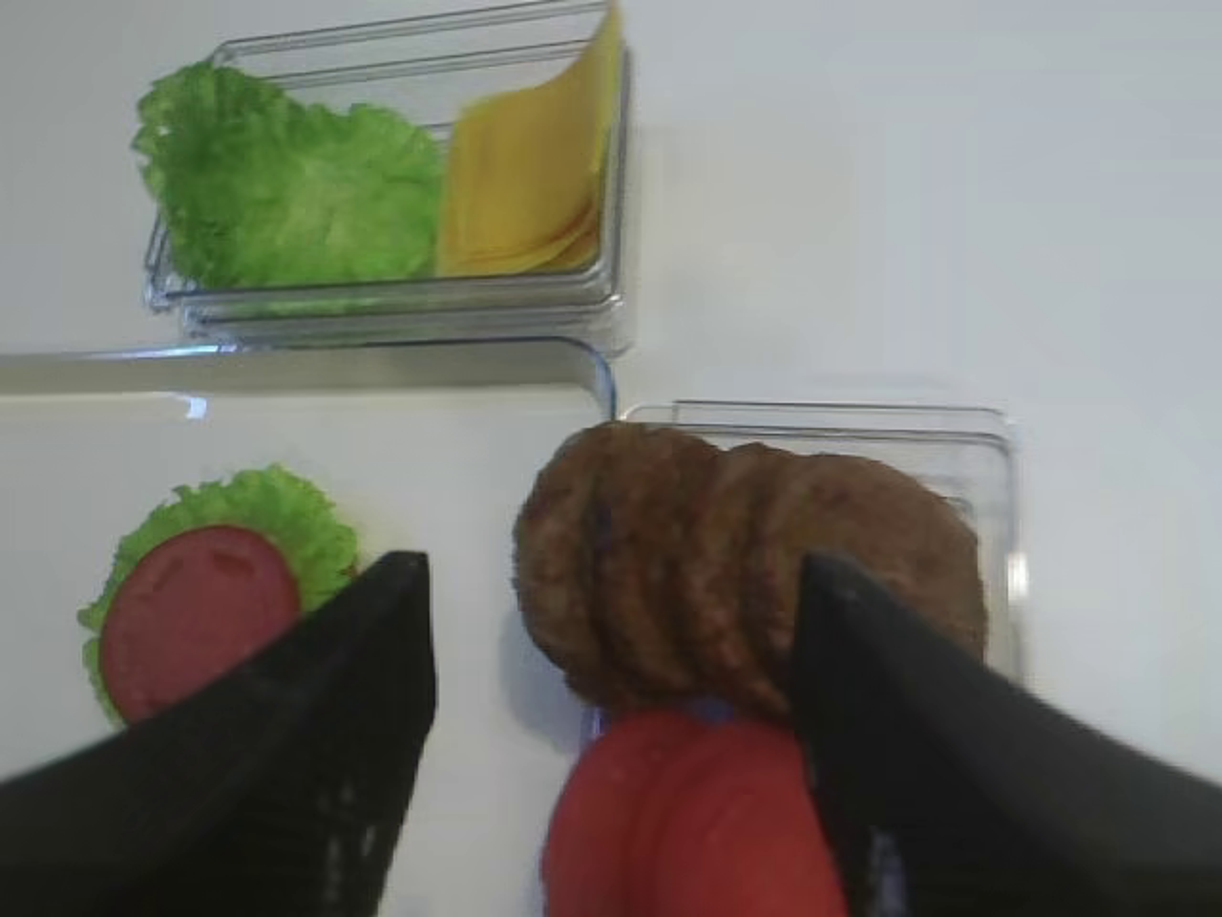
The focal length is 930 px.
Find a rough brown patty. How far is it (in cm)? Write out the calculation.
Position in the image: (718, 543)
Edge pixels: (732, 702), (740, 448)
Size in pixels = √((740 - 732)² + (702 - 448)²) = 254 px
Physical size ≈ 8.4 cm
Distance from the camera = focal length · physical size / size in pixels = 930 · 8.4 / 254 = 30.8 cm
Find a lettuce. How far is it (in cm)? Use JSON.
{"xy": [281, 191], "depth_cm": 41.9}
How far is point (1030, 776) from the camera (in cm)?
6.8
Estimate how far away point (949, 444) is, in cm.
35.5
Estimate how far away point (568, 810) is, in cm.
27.4
